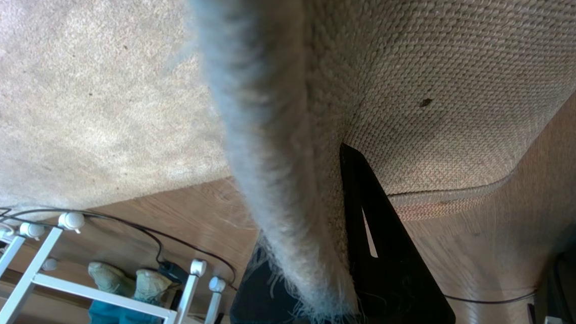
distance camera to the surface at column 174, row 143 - 448 mm
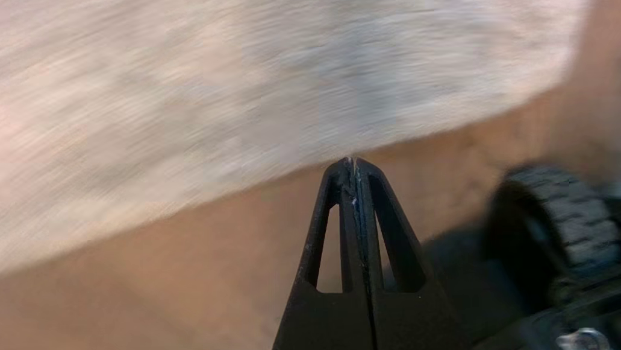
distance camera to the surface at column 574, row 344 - 297 mm
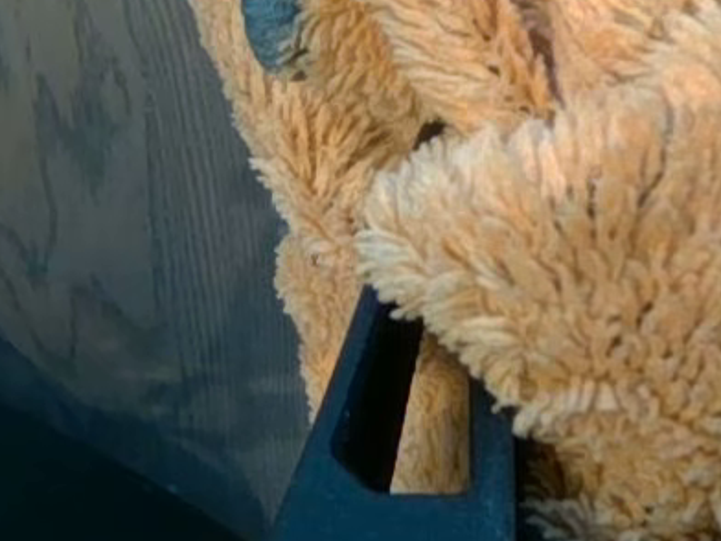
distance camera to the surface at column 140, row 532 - 503 mm
